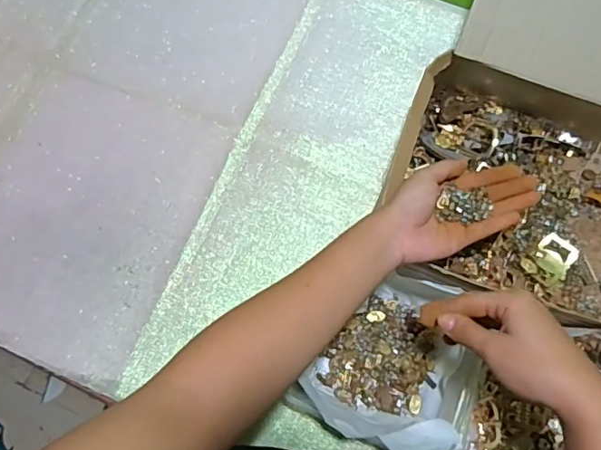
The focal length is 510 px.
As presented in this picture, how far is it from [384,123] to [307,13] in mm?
183

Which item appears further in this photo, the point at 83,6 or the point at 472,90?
the point at 83,6

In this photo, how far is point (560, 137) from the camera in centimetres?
58.3

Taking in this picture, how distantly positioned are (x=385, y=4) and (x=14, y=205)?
20.58 inches

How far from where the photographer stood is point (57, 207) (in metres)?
0.592

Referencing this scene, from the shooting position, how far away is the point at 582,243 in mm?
572

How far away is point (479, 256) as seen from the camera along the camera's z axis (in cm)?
51.8

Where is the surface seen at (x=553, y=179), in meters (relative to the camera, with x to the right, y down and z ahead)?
(0.277, -0.050, 0.569)

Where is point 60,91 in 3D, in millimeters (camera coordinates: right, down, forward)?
(-304, -168, 632)

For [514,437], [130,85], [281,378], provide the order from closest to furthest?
[281,378] < [514,437] < [130,85]

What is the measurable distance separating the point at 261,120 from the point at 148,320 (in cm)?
26.5

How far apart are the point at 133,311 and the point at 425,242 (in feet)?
1.051

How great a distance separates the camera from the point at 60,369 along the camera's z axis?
1.754ft

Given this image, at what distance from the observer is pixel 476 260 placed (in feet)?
1.700

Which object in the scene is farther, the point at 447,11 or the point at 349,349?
the point at 447,11

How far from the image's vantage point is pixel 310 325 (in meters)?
0.383

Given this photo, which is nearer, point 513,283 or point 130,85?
point 513,283

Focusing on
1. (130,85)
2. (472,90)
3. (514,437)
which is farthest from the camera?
(130,85)

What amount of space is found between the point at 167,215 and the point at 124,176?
7.3 cm

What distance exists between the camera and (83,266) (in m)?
0.570

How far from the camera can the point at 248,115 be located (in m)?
0.617

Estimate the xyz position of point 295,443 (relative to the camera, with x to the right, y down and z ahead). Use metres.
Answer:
(-0.006, 0.219, 0.526)

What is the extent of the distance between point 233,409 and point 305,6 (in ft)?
1.703
